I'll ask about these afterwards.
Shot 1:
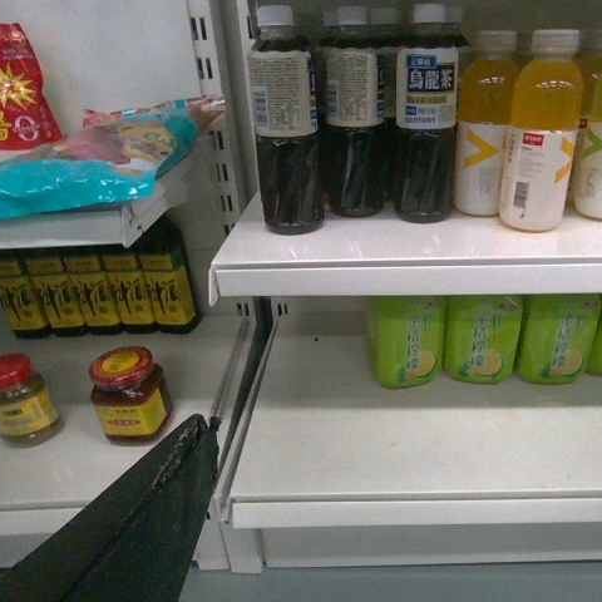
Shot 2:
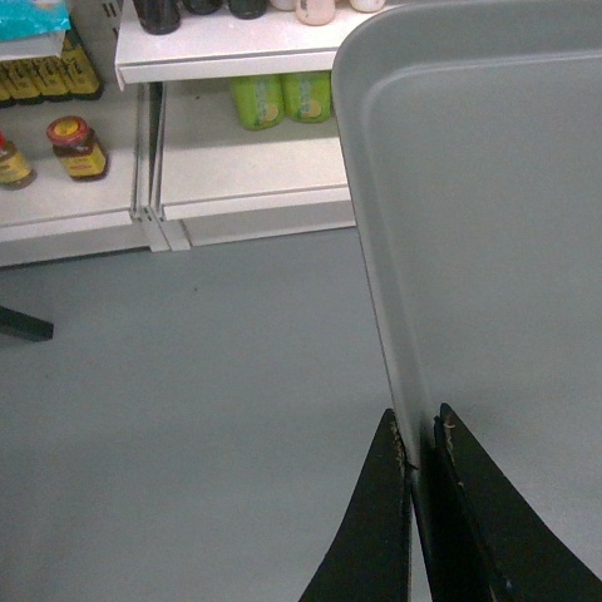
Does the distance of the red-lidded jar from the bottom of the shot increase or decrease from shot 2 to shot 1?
decrease
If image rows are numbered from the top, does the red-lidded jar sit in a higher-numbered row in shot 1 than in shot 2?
yes
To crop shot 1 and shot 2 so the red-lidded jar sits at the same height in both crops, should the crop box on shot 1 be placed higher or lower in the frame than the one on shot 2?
lower
